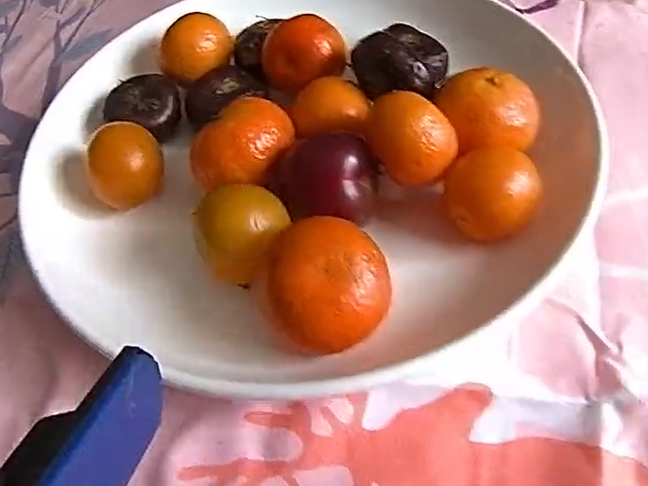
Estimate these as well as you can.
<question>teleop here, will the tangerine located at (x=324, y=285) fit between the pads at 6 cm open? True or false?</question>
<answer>True</answer>
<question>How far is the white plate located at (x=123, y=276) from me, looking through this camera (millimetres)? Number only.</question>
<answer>218</answer>
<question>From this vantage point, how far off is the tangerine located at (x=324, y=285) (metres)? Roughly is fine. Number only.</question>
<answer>0.18</answer>
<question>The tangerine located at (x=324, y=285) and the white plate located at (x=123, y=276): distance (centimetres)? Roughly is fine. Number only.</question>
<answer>10</answer>
